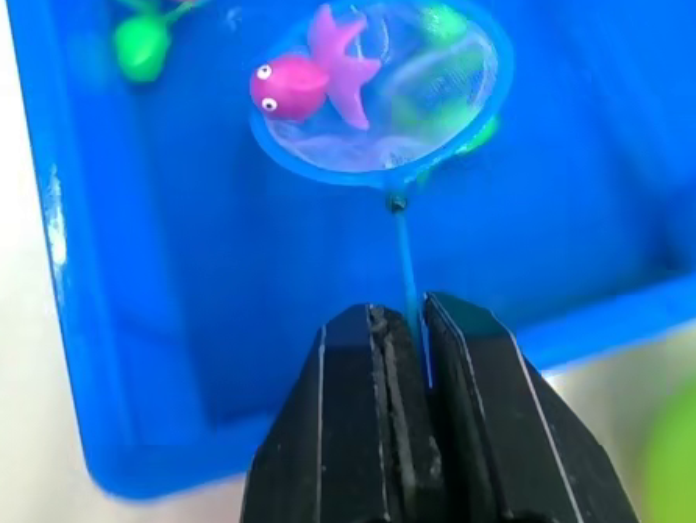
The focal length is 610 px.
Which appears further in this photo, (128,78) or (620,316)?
(128,78)

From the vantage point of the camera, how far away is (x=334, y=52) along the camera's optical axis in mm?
178

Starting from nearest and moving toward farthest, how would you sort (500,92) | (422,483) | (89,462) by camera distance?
1. (422,483)
2. (89,462)
3. (500,92)

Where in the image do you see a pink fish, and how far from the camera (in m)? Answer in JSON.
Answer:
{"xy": [309, 75], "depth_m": 0.176}

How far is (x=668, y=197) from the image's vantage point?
212 millimetres

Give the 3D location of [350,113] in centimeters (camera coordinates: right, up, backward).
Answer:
(0.1, 4.1, -17.2)

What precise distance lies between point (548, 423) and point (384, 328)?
0.025 m

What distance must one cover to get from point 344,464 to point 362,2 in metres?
0.158

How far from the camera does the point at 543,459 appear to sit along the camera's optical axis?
0.059 meters

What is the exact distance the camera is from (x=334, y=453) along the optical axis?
0.060 metres

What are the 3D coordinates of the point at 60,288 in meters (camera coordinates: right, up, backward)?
(-0.058, -0.005, -0.125)

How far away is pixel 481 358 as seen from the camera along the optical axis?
70mm

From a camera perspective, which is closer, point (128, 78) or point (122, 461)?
point (122, 461)

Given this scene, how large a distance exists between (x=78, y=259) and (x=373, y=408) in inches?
3.46

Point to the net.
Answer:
(383, 108)

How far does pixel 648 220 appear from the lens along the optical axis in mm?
214

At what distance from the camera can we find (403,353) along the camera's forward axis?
7.6 centimetres

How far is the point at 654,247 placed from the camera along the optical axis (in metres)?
0.210
